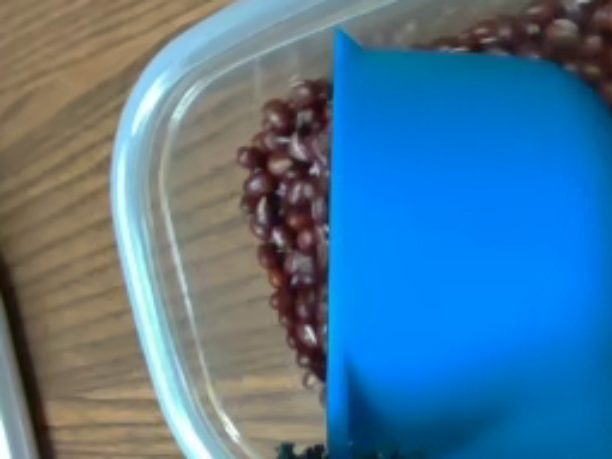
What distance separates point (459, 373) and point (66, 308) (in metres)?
0.243

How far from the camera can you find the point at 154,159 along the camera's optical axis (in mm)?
182

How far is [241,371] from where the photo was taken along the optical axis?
10.64 inches

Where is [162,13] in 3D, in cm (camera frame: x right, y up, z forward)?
(-4.8, 7.4, 26.7)

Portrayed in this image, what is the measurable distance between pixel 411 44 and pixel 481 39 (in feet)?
0.049

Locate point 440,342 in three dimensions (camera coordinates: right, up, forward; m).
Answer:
(0.018, -0.015, 0.103)

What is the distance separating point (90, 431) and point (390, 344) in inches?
9.75

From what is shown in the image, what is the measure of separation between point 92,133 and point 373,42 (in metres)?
0.156

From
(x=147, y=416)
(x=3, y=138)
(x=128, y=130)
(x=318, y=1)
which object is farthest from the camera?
(x=3, y=138)

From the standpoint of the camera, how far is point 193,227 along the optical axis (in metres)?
0.273

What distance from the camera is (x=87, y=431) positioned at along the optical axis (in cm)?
32.1

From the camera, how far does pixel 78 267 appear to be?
309 millimetres

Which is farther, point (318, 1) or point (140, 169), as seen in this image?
point (140, 169)

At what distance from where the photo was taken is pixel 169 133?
180 mm

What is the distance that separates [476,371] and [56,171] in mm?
240

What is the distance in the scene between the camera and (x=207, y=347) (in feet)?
0.909

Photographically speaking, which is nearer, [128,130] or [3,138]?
[128,130]

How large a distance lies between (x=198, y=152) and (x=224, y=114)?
1.7 cm

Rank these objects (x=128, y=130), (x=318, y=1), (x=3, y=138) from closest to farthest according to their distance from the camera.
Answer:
1. (x=318, y=1)
2. (x=128, y=130)
3. (x=3, y=138)

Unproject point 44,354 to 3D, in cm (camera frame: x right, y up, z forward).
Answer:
(-10.7, -5.1, 32.9)

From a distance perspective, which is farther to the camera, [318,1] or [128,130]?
[128,130]

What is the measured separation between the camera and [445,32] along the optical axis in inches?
6.51

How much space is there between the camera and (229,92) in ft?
0.838
